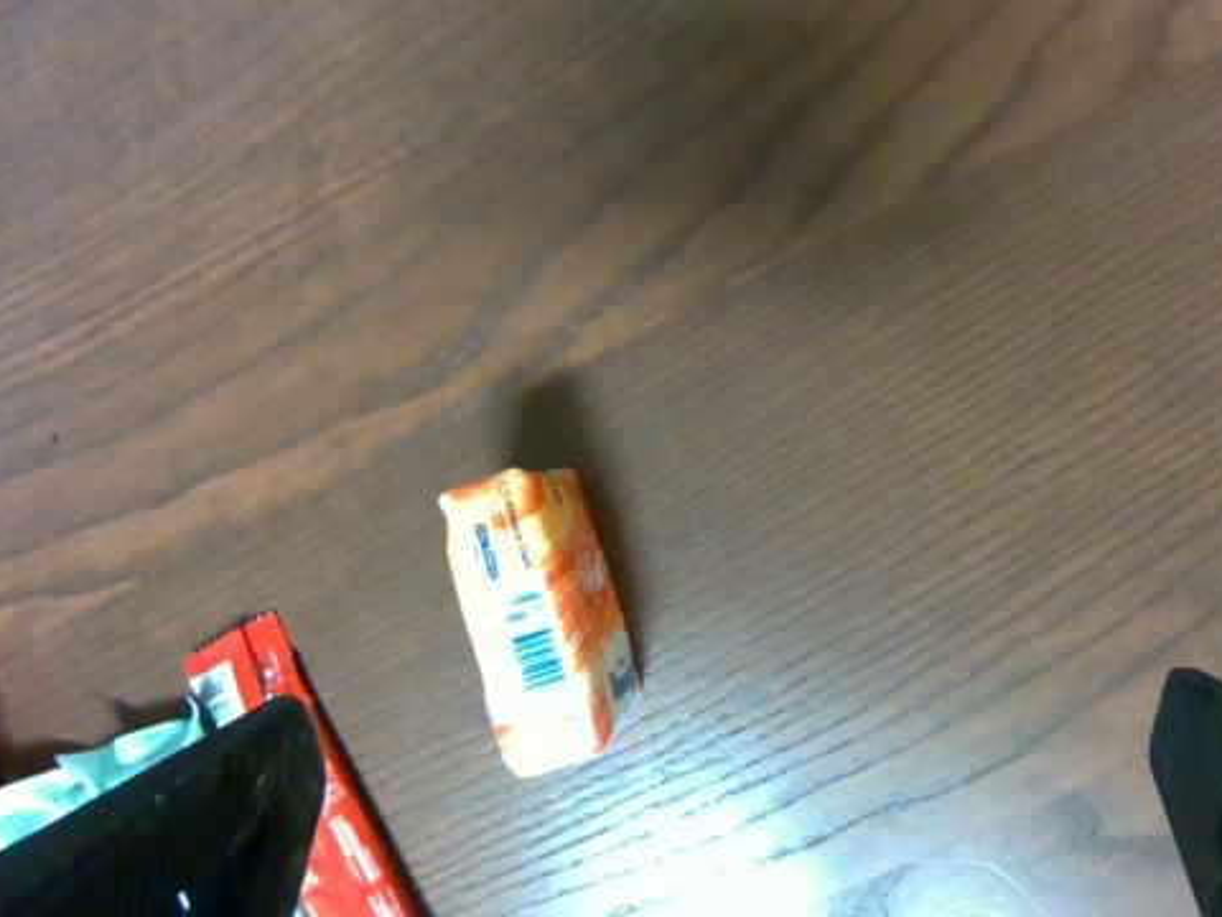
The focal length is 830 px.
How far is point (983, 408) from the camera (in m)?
0.247
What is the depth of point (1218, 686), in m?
0.086
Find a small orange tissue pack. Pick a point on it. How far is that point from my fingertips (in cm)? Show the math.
Where the fingertips would meet: at (716, 758), depth ≈ 9.5 cm
Small orange tissue pack: at (540, 610), depth ≈ 20.4 cm
Forward = object depth − fingertip depth = 20.4 − 9.5 = 10.9 cm
Right of the fingertips ≈ -4.3 cm
Down from the fingertips ≈ 0.3 cm
Total distance = √(forward² + right² + down²) = √(10.9² + (-4.3)² + 0.3²) = 11.7 cm
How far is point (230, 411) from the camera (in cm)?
26.8
